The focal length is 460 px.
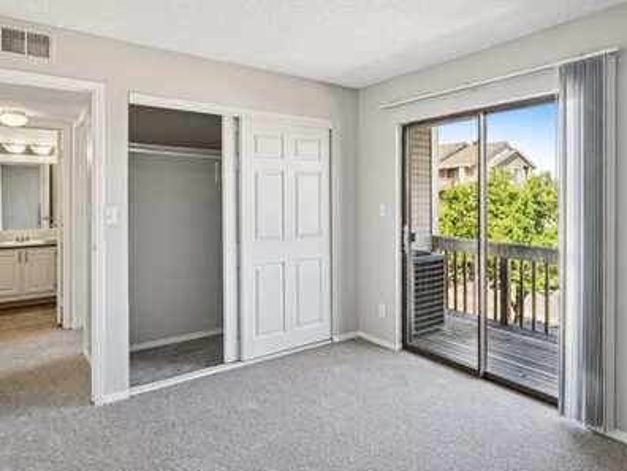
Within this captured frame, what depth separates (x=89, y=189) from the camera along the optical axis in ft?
11.2

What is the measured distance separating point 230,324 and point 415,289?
1715 millimetres

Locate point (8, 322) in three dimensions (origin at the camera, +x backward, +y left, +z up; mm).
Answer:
(-5254, 3424, -962)

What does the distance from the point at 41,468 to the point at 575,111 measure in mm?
3568

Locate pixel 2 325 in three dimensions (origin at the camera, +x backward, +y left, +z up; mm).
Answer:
(-5122, 3406, -972)

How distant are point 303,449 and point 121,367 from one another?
148 centimetres

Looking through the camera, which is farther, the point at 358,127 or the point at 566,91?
the point at 358,127

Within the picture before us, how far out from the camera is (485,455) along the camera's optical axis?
8.40 feet

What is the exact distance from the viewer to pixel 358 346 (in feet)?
14.3

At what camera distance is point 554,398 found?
3.17 m

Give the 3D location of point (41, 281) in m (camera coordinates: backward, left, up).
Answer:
(-6.02, 3.52, -0.58)

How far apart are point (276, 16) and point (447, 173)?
203 cm

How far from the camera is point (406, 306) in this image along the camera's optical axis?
14.1ft

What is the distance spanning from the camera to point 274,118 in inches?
156

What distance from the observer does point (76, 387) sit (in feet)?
11.3

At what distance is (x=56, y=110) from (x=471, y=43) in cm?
386

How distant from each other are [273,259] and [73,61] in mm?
2143

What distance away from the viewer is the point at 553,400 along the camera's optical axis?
3166 millimetres

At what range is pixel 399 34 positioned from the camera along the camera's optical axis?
3.04m

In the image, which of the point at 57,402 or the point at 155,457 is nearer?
the point at 155,457

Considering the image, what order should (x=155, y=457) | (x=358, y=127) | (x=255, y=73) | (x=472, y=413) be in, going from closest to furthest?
(x=155, y=457) → (x=472, y=413) → (x=255, y=73) → (x=358, y=127)

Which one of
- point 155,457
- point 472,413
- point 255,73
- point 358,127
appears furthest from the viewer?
point 358,127

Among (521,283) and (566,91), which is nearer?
(566,91)
